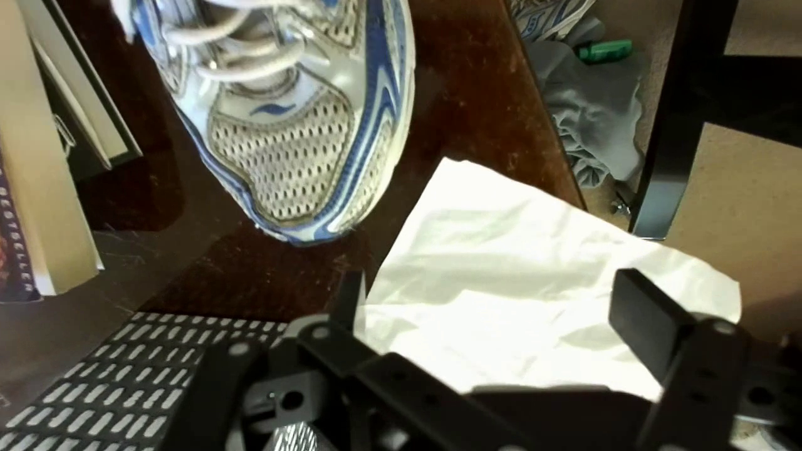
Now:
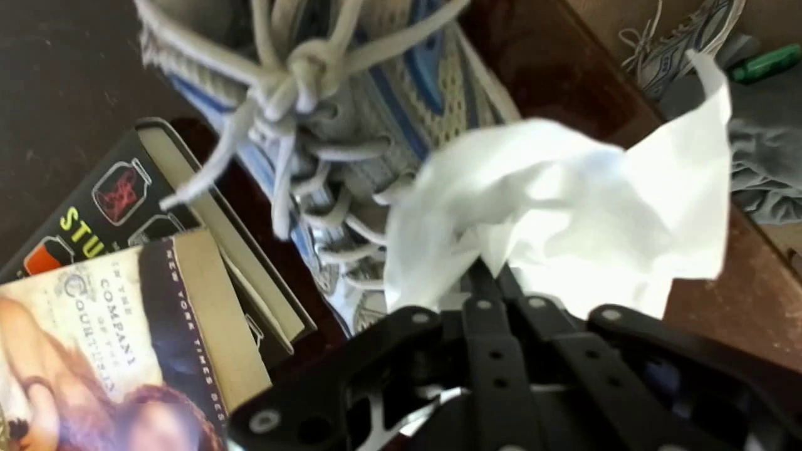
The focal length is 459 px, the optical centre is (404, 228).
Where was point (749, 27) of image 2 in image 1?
[601, 12]
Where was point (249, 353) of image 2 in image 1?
[54, 157]
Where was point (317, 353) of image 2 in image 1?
[139, 184]
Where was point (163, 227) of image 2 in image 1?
out of view
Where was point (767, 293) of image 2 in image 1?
[546, 181]
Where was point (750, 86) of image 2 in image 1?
[589, 66]
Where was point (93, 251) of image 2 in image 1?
out of view
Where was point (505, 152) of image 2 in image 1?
out of view
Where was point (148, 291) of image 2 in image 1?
out of view
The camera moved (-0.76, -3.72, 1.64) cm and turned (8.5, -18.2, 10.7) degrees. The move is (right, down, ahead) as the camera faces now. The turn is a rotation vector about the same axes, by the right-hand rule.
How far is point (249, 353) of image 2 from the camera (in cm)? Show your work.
Same point in image 1: (54, 157)
Lens distortion: small
With the camera's turn undone = (54, 157) rotated by (-8.5, 18.2, -10.7) degrees = (245, 275)
Disparity in y = 275 − 353 = -78 px
Pixels from centre = 275 − 228 = 47 px
Depth = (focal length × move down − pixels from centre × move ahead) / disparity = (459 × (-3.72) − 47 × 1.64) / (-78) = (-1707.48 − 77.08) / (-78) = -1784.56 / (-78) = 22.9 cm
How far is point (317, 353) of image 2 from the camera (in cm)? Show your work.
Same point in image 1: (139, 184)
Lens distortion: small
With the camera's turn undone = (139, 184) rotated by (-8.5, 18.2, -10.7) degrees = (310, 285)
Disparity in y = 285 − 353 = -68 px
Pixels from centre = 285 − 228 = 57 px
Depth = (focal length × move down − pixels from centre × move ahead) / disparity = (459 × (-3.72) − 57 × 1.64) / (-68) = (-1707.48 − 93.48) / (-68) = -1800.96 / (-68) = 26.5 cm
